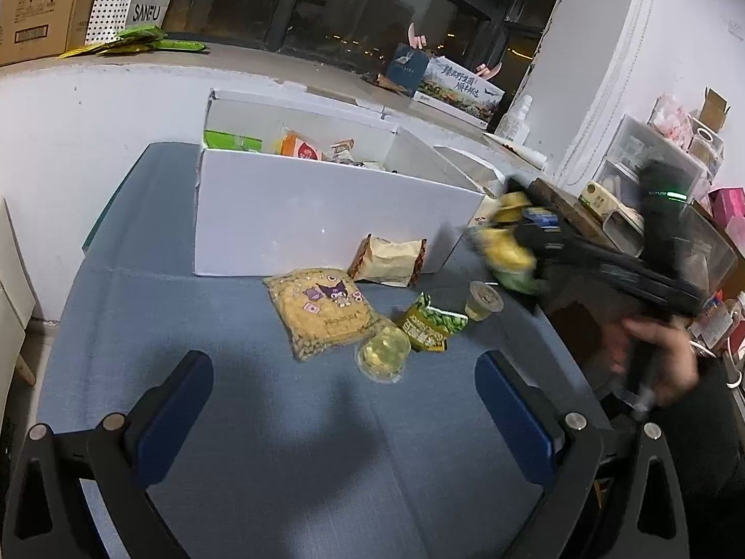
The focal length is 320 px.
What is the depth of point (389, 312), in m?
0.31
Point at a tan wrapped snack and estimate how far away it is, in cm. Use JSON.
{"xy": [388, 259], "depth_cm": 31.1}
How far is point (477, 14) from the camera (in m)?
0.84
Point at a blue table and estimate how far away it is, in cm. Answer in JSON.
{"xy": [300, 446], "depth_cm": 18.2}
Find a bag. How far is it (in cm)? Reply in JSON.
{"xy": [507, 243], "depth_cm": 23.6}
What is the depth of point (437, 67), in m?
0.75
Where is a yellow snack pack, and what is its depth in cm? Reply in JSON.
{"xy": [324, 311], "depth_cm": 25.8}
